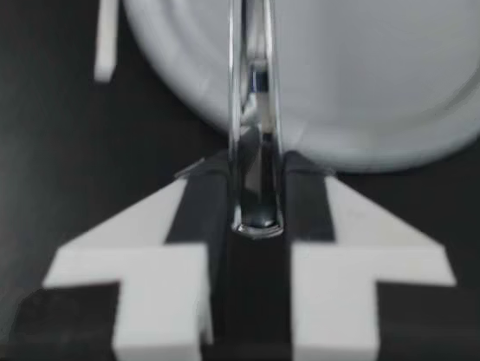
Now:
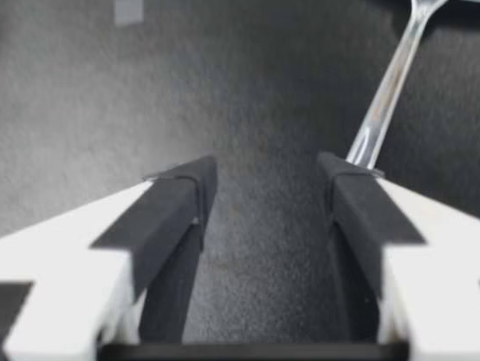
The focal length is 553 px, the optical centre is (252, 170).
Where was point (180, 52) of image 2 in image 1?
out of view
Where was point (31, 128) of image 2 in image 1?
out of view
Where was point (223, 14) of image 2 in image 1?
[20, 113]
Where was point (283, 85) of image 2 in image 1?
[77, 209]
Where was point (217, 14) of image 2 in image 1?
[11, 111]
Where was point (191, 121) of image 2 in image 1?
out of view
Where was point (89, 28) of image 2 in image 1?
out of view
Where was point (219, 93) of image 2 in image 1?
out of view
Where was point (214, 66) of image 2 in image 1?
out of view
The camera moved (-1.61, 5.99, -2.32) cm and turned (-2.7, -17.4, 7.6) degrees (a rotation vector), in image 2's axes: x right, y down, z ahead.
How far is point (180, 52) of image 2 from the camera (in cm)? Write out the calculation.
Same point in image 1: out of view, so can't triangulate
Depth ~ 32.9 cm
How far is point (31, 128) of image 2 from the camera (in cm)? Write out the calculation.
Same point in image 1: out of view, so can't triangulate
Depth ~ 33.4 cm
